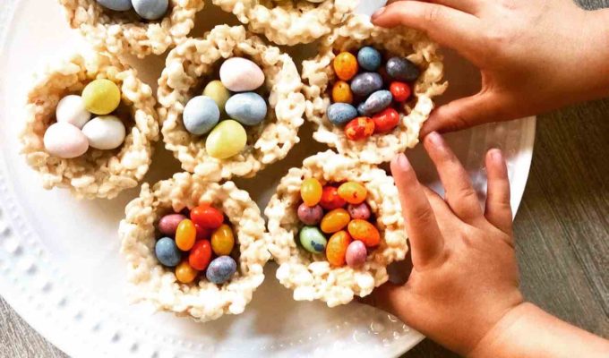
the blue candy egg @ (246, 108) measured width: 1.6 cm.
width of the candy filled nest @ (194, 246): 7.0 cm.
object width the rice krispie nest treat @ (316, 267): 7.2 cm.
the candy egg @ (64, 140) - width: 1.6 cm.
